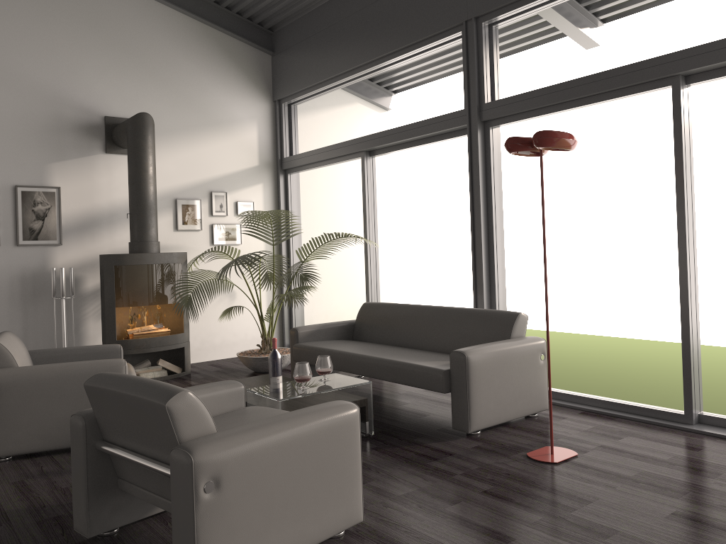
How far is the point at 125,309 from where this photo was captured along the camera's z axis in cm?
625

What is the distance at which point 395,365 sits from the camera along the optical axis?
14.1 feet

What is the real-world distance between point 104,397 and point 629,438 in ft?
9.78

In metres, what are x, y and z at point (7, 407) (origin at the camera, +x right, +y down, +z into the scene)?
(-2.11, 0.95, 3.72)

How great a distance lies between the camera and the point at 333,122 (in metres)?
8.30

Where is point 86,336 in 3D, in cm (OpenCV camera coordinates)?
(-279, 90, 634)

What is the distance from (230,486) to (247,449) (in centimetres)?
13

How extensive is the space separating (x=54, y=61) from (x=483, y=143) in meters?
4.29

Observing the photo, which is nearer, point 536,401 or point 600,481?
point 600,481

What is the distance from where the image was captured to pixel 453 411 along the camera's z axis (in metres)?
3.96

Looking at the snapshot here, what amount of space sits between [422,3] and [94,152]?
359 centimetres

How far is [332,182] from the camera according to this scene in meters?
8.27

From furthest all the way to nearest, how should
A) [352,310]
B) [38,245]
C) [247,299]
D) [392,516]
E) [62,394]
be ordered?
[352,310] > [247,299] > [38,245] > [62,394] > [392,516]

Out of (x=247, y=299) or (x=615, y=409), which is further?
(x=247, y=299)

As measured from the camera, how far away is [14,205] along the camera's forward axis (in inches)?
235

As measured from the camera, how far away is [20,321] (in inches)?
235

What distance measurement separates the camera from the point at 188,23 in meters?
7.09

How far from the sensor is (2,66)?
19.5 feet

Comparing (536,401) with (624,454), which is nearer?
(624,454)

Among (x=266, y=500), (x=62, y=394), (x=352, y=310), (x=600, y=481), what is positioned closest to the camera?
(x=266, y=500)

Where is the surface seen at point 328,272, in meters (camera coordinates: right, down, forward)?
(-0.45, 0.32, 8.18)

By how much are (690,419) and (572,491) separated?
1430 millimetres

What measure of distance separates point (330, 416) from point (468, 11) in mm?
3881
